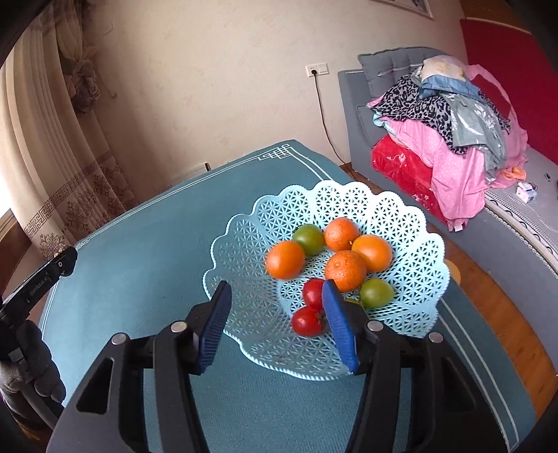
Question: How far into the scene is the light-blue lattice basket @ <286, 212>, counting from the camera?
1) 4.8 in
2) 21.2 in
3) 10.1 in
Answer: 3) 10.1 in

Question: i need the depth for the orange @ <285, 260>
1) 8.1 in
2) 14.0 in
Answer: 1) 8.1 in

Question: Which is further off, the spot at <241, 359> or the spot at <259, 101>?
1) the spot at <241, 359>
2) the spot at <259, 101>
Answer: 2) the spot at <259, 101>

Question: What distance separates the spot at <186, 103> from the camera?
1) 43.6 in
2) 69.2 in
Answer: 1) 43.6 in

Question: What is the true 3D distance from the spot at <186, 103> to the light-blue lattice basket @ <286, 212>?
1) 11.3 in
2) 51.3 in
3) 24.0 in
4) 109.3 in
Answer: 2) 51.3 in

